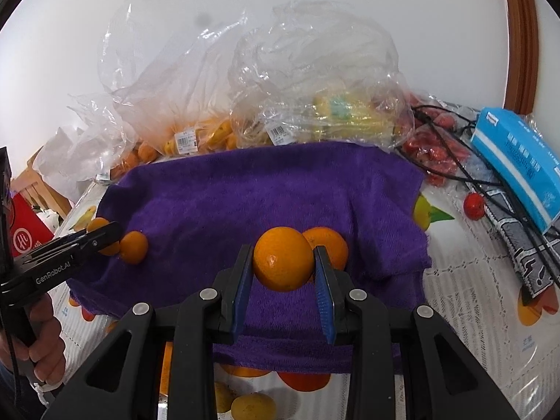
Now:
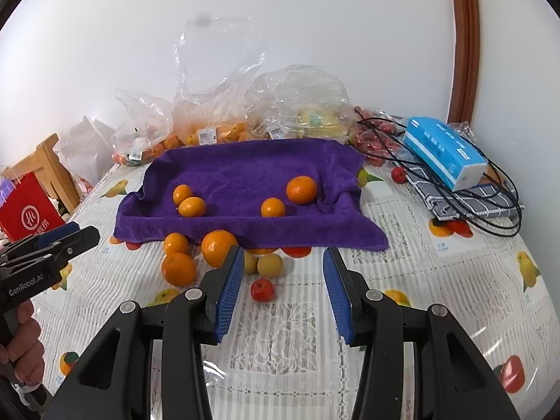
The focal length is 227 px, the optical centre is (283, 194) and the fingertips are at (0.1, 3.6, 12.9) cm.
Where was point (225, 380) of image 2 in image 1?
out of view
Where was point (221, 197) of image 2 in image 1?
[188, 254]
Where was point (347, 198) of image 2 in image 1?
[408, 284]
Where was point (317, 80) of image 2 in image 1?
[340, 43]
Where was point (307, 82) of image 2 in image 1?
[324, 49]
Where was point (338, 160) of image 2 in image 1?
[384, 187]
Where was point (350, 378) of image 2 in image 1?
out of view
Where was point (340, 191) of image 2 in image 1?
[396, 271]
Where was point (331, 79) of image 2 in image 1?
[366, 37]
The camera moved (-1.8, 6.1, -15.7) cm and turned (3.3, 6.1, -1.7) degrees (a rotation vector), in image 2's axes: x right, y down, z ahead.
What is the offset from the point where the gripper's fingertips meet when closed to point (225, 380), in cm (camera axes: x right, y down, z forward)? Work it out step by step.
Match in image 1: out of view, so can't triangulate
Depth ≈ 14.5 cm
Right of the camera ≈ -5.1 cm
Down from the camera ≈ 16.4 cm
From the fingertips = (right, down, depth) - fingertips = (-5.1, 16.4, 14.5) - (0.1, 3.6, 12.9) = (-5.2, 12.8, 1.6) cm
Between the fingers? no
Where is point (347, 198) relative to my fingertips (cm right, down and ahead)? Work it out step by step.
Match in image 1: (408, 284)
Lens distortion: too large to triangulate
Depth ≈ 27.2 cm
Right of the camera ≈ 7.9 cm
Down from the camera ≈ 0.4 cm
From the fingertips = (right, down, depth) - fingertips = (7.9, 0.4, 27.2) - (0.1, 3.6, 12.9) = (7.8, -3.2, 14.3) cm
Between the fingers? no
